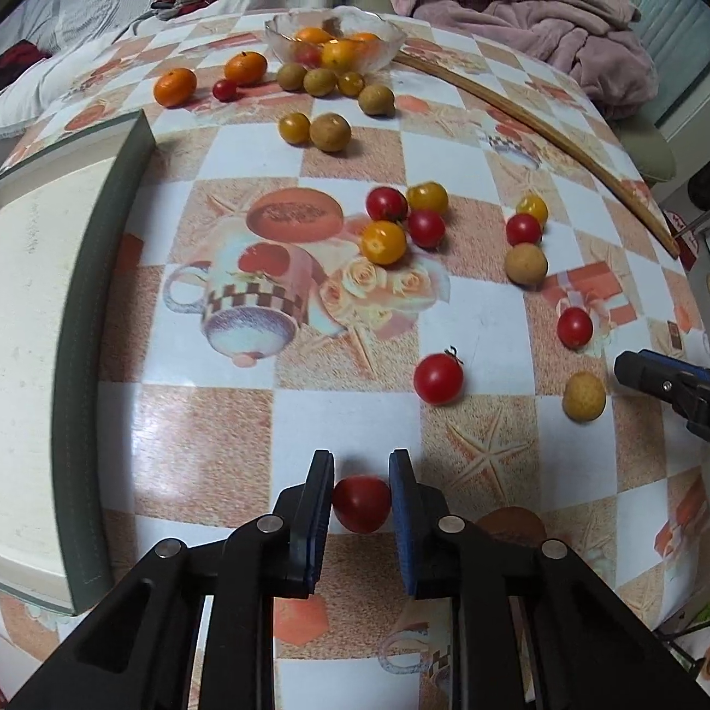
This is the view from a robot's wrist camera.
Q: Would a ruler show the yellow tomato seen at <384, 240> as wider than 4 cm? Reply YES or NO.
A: NO
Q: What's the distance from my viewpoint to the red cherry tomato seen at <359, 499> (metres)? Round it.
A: 0.11
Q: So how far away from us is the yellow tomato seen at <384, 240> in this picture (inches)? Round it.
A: 6
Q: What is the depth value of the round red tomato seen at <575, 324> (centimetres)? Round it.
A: 16
